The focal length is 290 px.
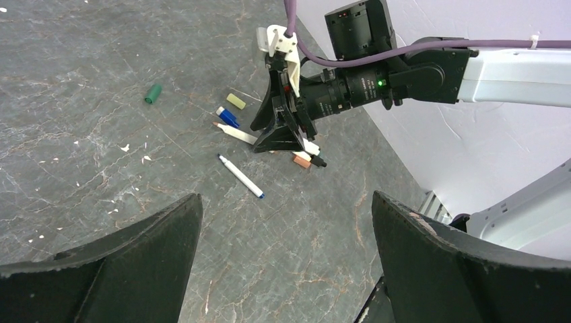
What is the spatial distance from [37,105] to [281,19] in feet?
1.911

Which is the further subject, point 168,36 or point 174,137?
point 168,36

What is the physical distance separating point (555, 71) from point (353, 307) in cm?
37.2

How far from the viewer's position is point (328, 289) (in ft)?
1.353

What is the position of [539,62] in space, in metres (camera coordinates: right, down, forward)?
(0.245, -0.098, 0.284)

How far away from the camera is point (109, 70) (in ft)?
1.201

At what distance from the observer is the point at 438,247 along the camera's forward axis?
0.082 m

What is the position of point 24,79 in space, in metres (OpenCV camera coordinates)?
(-0.277, -0.086, 0.301)

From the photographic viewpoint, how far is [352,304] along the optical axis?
1.392 ft

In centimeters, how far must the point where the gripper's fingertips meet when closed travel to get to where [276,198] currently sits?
28.7

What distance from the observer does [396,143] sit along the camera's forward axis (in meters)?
0.794

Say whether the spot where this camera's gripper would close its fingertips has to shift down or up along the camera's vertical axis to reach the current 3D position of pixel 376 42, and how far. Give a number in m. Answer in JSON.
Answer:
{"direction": "up", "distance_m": 0.156}

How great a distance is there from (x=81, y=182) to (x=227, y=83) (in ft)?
0.902

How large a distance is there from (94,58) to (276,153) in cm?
27.8

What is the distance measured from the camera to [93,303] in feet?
0.217

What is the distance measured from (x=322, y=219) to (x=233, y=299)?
0.199 meters

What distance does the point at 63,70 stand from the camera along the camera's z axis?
12.99 inches

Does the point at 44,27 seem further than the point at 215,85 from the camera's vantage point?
No

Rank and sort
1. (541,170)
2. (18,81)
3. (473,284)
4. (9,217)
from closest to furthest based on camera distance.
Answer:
1. (473,284)
2. (9,217)
3. (18,81)
4. (541,170)

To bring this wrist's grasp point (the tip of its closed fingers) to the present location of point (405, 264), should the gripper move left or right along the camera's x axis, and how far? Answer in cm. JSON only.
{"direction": "right", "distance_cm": 4.4}

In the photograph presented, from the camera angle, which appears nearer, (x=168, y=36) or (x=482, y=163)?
(x=168, y=36)

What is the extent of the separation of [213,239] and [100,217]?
119 mm

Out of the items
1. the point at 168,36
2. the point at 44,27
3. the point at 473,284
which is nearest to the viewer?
the point at 473,284

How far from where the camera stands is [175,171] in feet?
1.165

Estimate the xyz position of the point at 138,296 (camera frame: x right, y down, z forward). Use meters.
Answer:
(-0.045, 0.040, 0.085)

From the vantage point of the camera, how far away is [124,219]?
0.295 meters

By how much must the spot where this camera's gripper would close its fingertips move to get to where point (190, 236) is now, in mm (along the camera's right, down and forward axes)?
(-43, 15, -19)
